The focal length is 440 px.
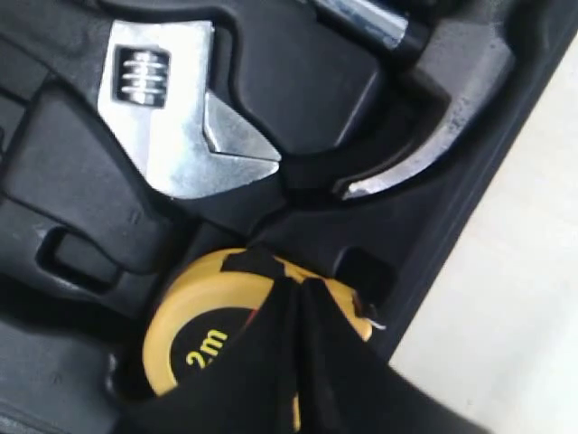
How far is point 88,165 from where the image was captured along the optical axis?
0.113 meters

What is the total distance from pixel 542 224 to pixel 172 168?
12.1 centimetres

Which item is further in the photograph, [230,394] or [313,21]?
[313,21]

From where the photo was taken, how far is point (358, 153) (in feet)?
0.439

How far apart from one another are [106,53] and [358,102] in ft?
0.212

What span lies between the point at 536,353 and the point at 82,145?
0.536 ft

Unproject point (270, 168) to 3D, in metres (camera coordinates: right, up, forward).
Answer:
(-0.005, 0.008, 0.119)

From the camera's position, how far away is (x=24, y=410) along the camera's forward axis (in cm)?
11.7

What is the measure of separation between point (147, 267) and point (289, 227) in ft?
0.131

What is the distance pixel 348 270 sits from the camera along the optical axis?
0.130 meters

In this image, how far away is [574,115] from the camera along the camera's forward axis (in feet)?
0.468

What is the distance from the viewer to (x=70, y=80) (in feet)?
0.365

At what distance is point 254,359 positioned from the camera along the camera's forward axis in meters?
0.076

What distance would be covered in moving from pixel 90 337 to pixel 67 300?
0.016 metres

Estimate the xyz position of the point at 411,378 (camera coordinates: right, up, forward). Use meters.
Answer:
(0.043, -0.063, 0.158)

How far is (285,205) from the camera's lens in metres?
0.127

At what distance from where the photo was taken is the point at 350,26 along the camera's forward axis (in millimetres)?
117

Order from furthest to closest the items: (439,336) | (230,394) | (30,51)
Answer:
(439,336) → (30,51) → (230,394)

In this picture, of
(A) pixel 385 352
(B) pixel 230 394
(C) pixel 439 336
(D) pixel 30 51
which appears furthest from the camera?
(C) pixel 439 336

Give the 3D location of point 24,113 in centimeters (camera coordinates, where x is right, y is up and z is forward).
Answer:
(-6.7, 2.2, 11.5)

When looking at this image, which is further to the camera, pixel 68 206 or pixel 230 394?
pixel 68 206

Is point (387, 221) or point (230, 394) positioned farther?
point (387, 221)
